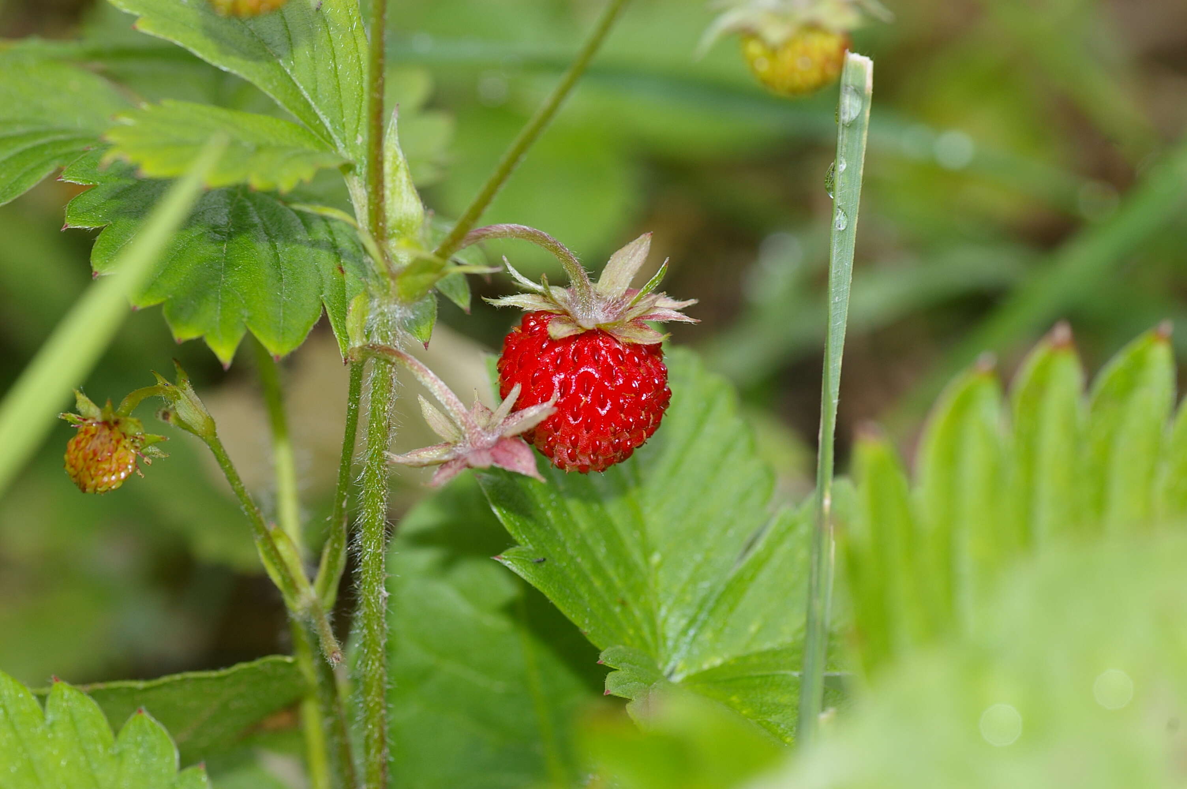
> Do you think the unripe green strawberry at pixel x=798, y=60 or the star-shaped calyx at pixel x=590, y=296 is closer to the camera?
The star-shaped calyx
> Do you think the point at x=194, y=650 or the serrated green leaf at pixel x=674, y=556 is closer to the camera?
The serrated green leaf at pixel x=674, y=556
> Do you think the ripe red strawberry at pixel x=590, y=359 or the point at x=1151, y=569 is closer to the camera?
The point at x=1151, y=569
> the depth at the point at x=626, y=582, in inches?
4.7in
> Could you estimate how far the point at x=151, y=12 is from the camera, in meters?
0.109m
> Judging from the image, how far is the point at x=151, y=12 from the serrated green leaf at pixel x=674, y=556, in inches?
2.1in
